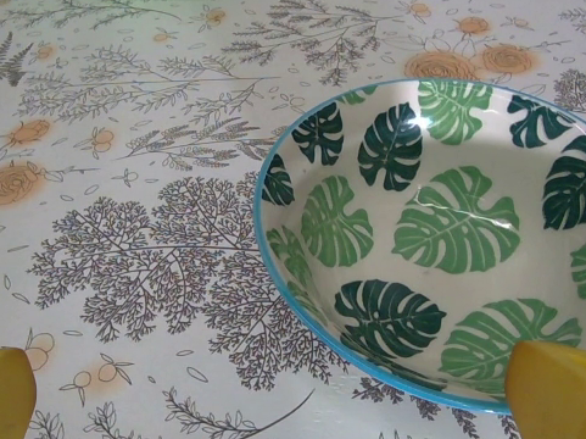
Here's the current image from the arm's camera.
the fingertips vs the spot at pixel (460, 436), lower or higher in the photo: Higher.
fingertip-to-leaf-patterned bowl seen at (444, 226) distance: 119 mm.
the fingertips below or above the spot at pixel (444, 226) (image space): Below.
